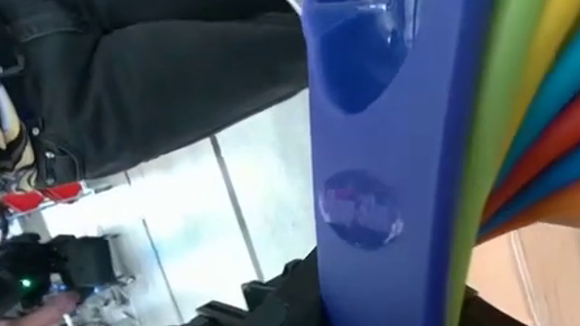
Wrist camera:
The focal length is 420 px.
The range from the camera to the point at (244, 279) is 2.3 metres.
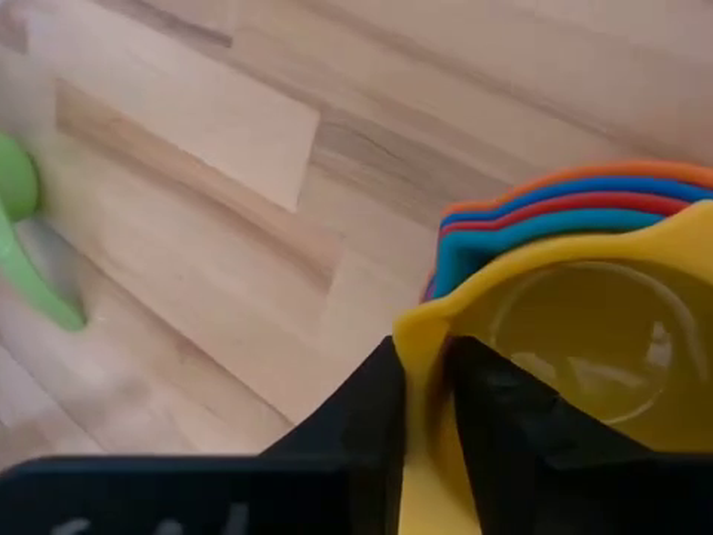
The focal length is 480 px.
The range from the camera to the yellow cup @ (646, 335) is 0.1 metres.
